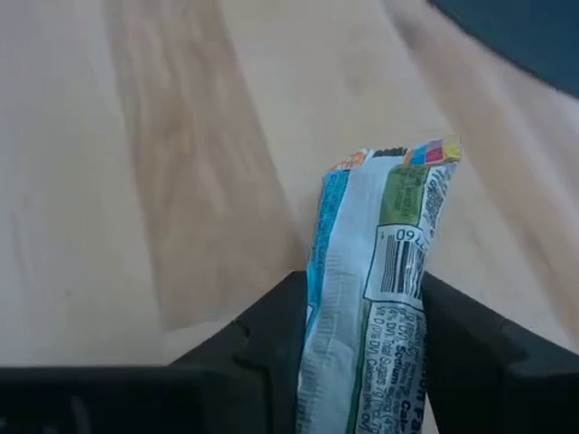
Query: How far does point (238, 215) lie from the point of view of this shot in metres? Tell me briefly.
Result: Somewhere near 0.133 meters.
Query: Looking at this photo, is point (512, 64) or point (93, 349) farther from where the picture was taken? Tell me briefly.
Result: Point (512, 64), I'd say.
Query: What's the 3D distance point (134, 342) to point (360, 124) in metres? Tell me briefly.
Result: About 0.116 meters.
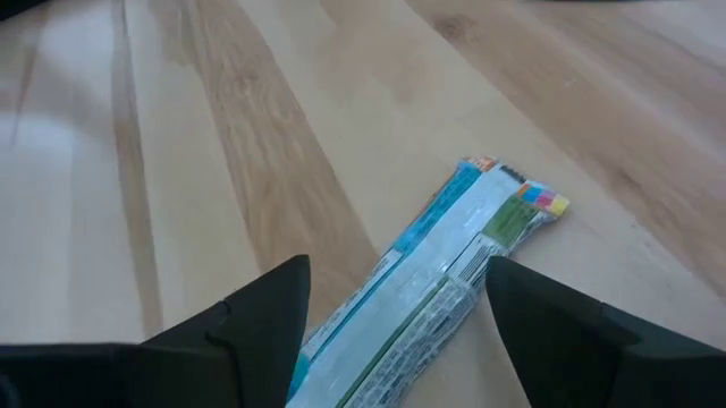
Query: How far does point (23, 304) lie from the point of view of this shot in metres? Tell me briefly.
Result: Somewhere near 0.173 meters.
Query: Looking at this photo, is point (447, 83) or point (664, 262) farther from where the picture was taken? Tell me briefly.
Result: Point (447, 83), I'd say.
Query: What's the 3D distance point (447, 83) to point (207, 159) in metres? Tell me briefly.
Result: About 0.132 meters.
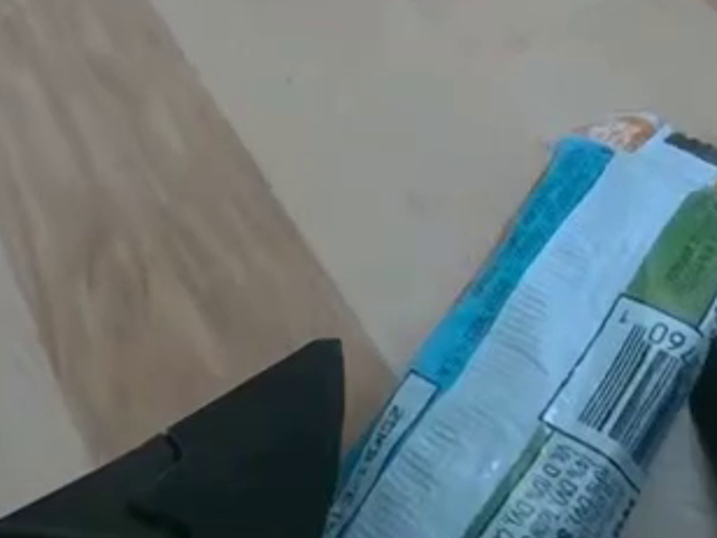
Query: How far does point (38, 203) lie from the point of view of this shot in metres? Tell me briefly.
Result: Somewhere near 0.139 meters.
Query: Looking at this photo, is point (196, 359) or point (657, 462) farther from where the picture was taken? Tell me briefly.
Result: Point (196, 359), I'd say.
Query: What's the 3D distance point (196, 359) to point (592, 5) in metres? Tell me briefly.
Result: About 0.091 meters.
